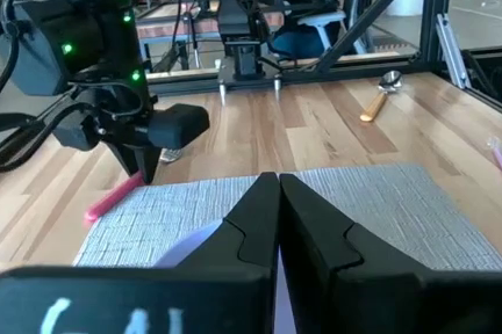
Want the wooden handle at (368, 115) closer to the image centre? Push it from which side, right or left? -> Right.
To move the wooden handle away from the middle of the image, do I slide it right or left? -> Right.
